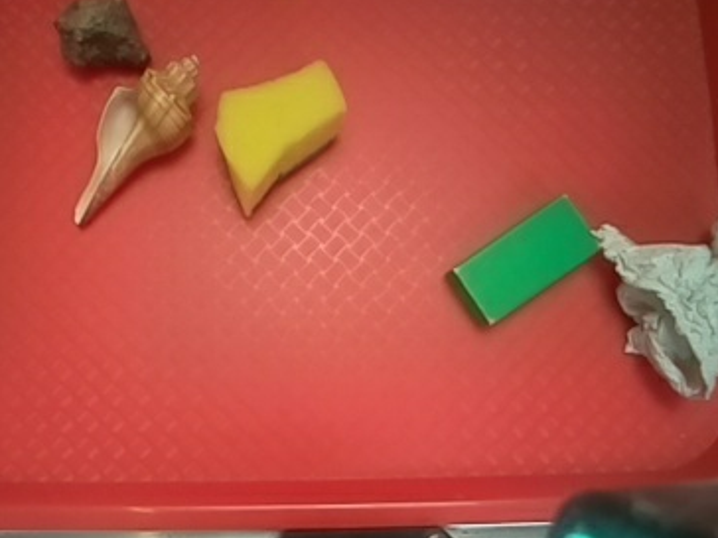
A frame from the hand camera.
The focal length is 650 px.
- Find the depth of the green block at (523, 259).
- 29.2 centimetres
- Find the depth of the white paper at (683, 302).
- 27.8 centimetres
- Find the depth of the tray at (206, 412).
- 29.4 centimetres
